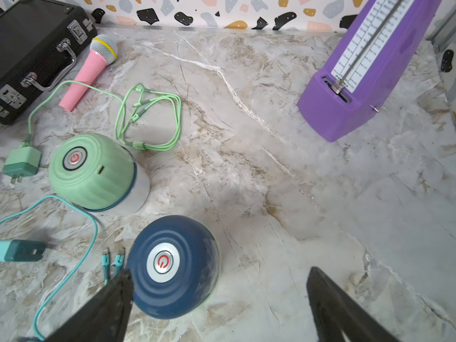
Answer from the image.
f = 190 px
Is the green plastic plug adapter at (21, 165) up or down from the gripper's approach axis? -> Down
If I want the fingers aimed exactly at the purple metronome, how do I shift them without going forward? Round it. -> Right: 17cm; up: 5cm
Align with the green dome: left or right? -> Left
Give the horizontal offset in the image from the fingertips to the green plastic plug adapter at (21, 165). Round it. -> Left: 35cm
